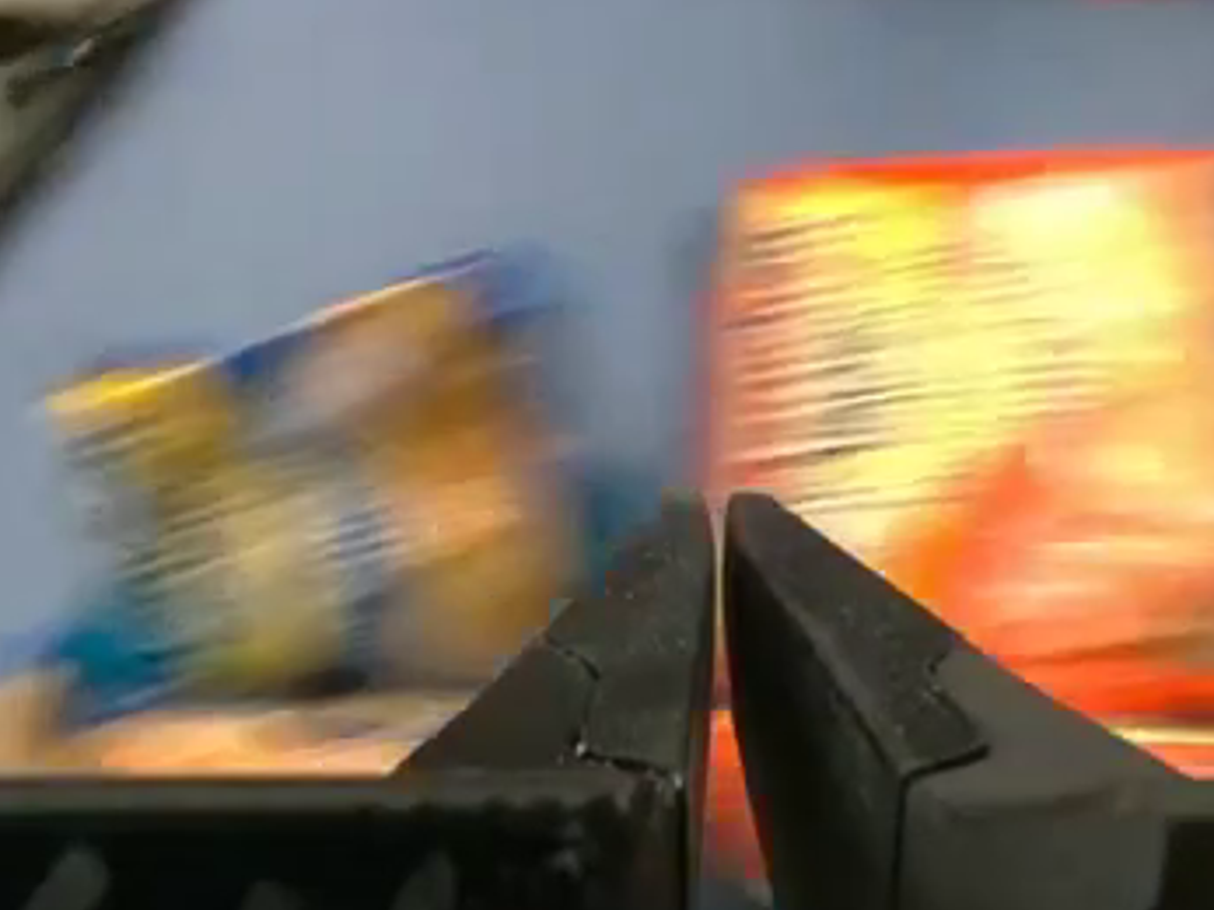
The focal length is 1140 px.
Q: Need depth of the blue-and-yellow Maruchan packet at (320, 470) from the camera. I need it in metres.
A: Looks like 0.262 m.
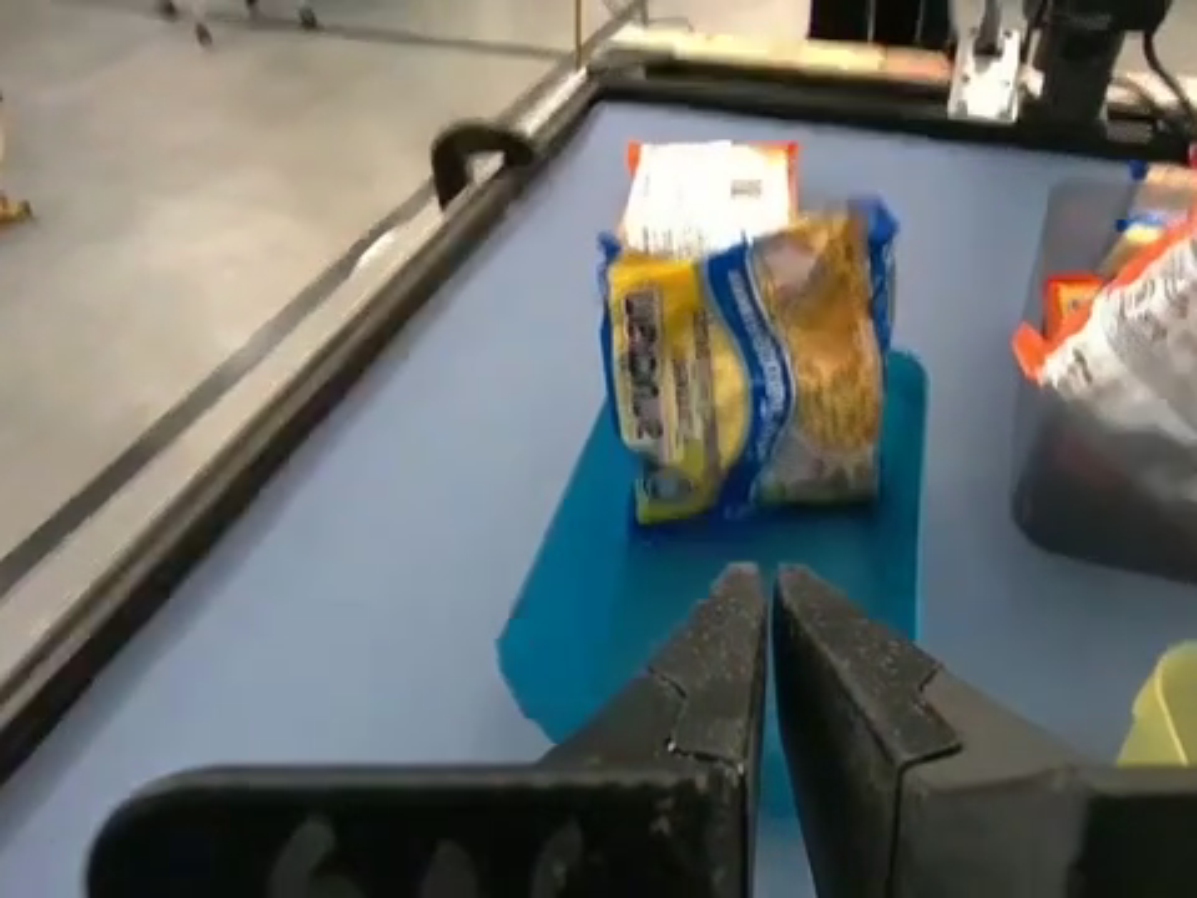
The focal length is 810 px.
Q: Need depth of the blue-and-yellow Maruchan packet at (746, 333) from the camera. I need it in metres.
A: Looks like 0.309 m.
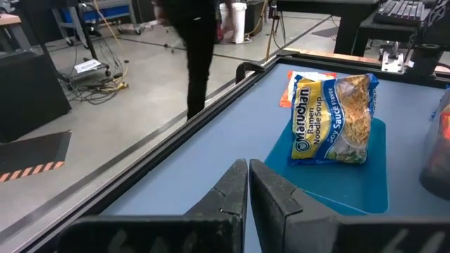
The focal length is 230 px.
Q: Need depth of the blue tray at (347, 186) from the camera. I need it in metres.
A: Looks like 0.312 m.
